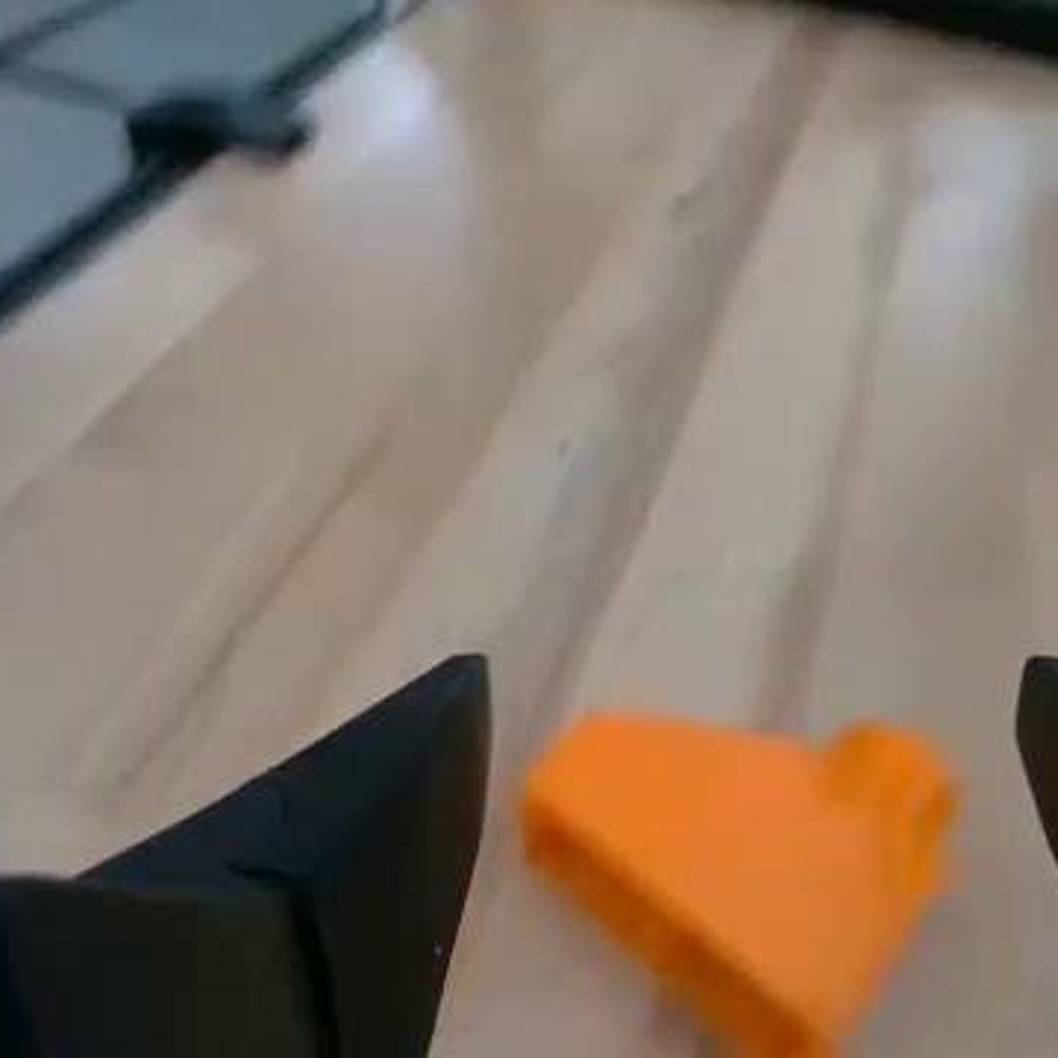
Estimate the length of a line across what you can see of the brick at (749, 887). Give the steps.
Actual size ≈ 7.0 cm
Endpoints: (541, 878), (932, 895)
Size in pixels = √((932 - 541)² + (895 - 878)²) = 391 px
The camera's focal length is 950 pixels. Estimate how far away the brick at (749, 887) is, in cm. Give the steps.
Distance from the camera = focal length · actual size / size in pixels = 950 · 7.0 / 391 = 17.0 cm
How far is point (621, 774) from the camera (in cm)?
16.7
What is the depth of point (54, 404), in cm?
24.7
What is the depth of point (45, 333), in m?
0.265
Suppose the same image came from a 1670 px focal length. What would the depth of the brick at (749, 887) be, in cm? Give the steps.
Distance from the camera = focal length · actual size / size in pixels = 1670 · 7.0 / 391 = 29.9 cm
